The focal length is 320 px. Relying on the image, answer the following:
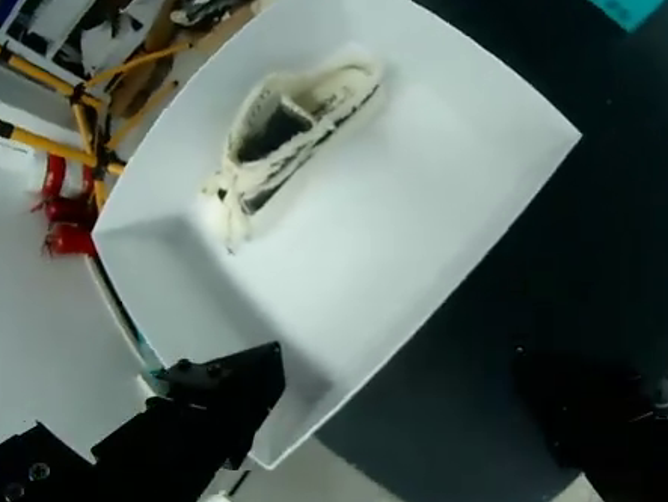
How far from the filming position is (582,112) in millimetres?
302

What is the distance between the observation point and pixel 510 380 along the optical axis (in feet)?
1.033

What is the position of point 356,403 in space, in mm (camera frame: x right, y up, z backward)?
(20, -181, -349)

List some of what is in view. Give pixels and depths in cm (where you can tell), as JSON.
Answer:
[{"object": "dark shoe", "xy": [288, 128]}, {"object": "white shoebox", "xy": [416, 213], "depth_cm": 33.4}]

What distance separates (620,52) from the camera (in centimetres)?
28.1

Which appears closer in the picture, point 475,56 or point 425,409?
point 475,56

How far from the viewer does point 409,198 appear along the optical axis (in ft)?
1.103

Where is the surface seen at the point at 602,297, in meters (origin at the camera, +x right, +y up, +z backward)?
(0.331, -0.065, -0.293)

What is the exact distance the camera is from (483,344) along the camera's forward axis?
323mm

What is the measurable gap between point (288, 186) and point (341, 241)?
0.292 feet

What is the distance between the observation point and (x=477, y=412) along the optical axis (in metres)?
0.322

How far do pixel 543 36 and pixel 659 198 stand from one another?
0.301 meters

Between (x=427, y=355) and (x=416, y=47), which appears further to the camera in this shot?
(x=427, y=355)

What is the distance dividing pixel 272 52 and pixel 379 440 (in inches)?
18.07

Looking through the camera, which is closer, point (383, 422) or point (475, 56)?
point (475, 56)

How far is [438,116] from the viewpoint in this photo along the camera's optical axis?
32.9cm

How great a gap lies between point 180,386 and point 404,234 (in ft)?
0.964

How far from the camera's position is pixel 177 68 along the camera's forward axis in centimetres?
134.1
